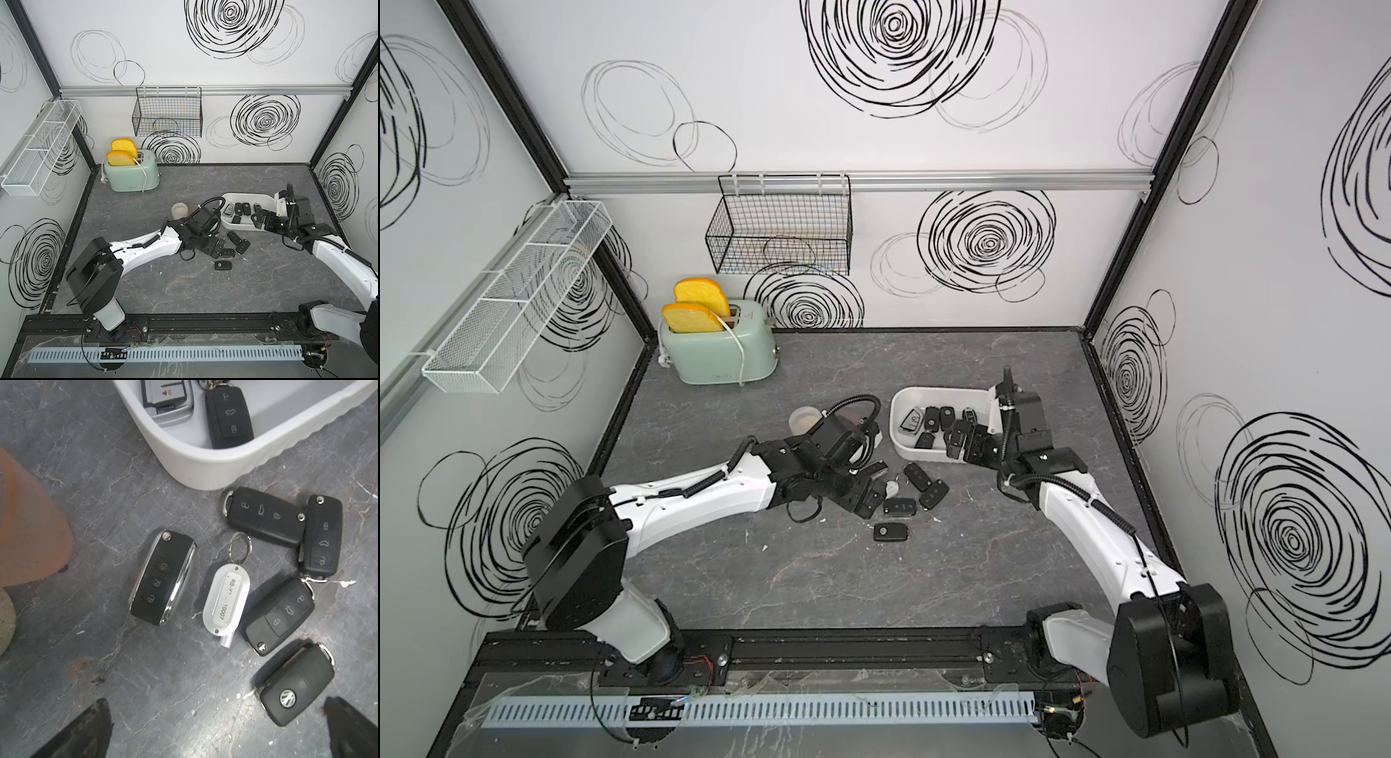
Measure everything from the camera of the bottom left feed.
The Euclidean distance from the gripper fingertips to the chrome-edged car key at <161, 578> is nine centimetres.
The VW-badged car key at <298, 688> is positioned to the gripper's right.
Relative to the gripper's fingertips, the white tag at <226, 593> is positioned one centimetre right, zero centimetres up and nine centimetres forward.
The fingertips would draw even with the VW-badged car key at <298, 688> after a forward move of six centimetres.
